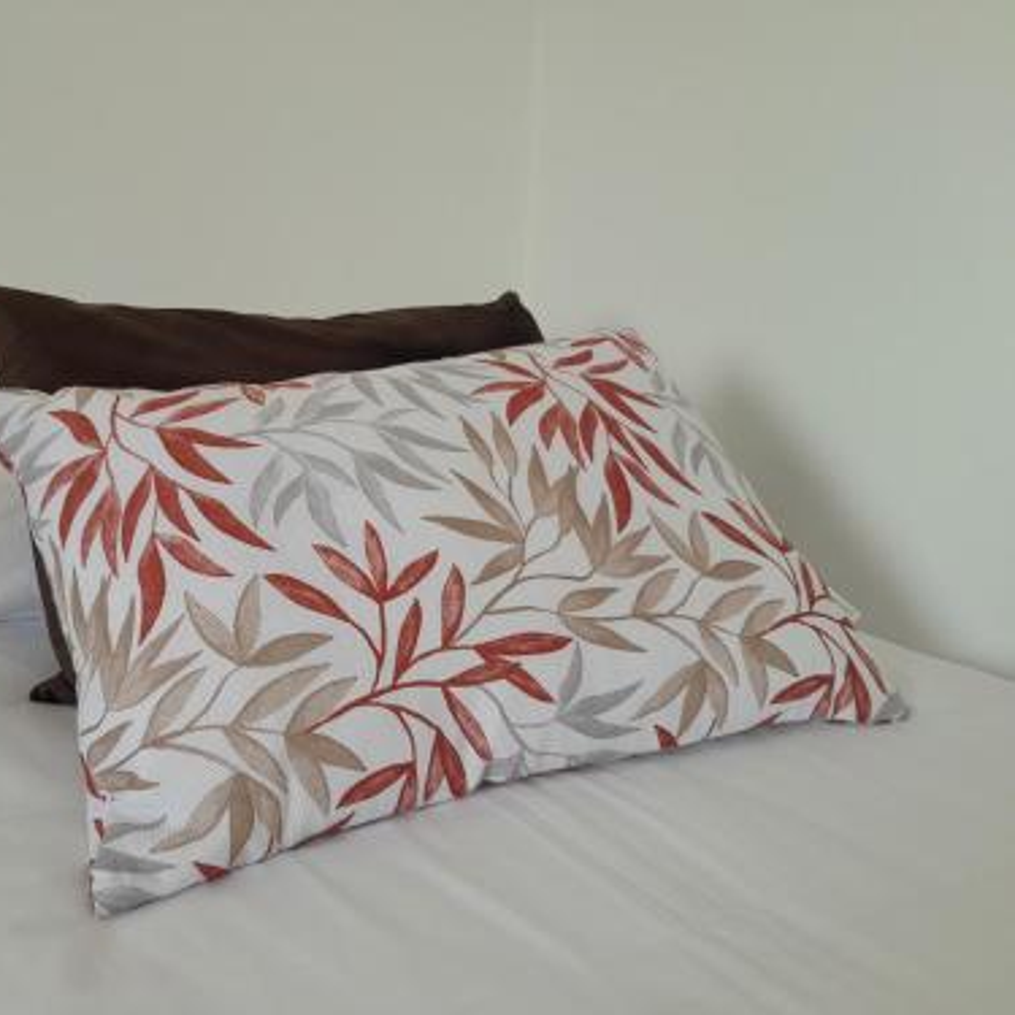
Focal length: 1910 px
Measured end to end, the floral patterned pillow at 404,594 is approximately 45 cm.
From the viewpoint of this photo, the brown pillow at 207,355 is 135 cm away.
